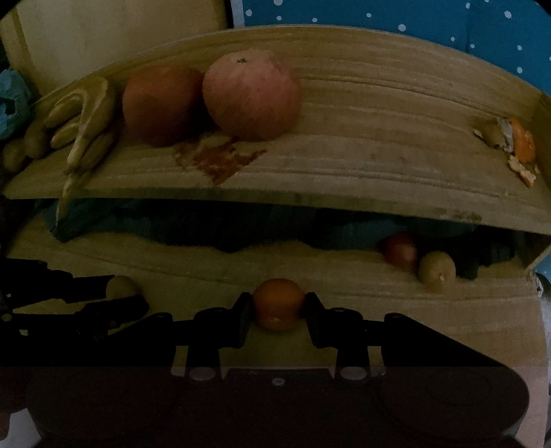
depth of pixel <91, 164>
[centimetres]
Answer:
17 centimetres
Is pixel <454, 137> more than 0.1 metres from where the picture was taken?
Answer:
yes
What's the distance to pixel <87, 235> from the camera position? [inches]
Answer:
9 inches
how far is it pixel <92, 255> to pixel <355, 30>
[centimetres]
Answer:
31 centimetres
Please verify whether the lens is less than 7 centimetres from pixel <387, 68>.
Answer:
no
